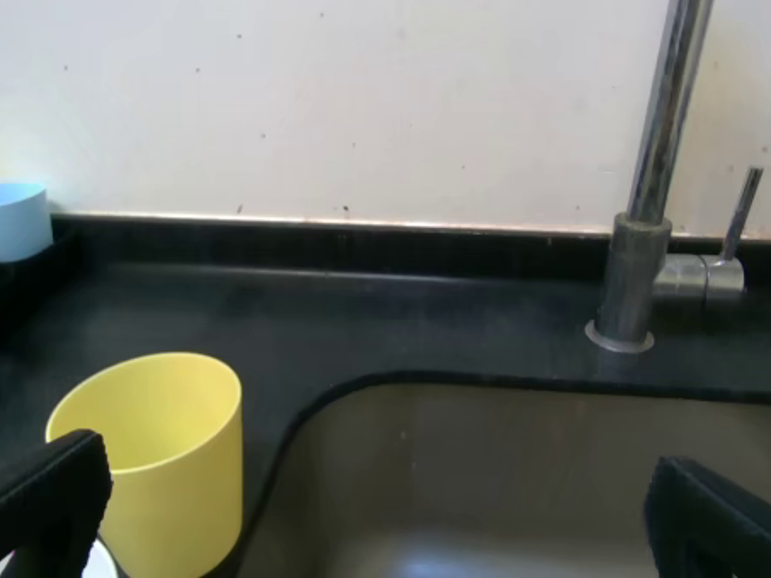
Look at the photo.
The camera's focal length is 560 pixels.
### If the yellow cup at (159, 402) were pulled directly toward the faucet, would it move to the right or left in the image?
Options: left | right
right

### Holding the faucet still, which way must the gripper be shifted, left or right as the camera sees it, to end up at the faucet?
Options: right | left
right

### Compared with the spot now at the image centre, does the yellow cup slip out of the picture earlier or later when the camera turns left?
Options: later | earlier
later

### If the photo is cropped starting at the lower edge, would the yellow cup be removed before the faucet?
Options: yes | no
yes

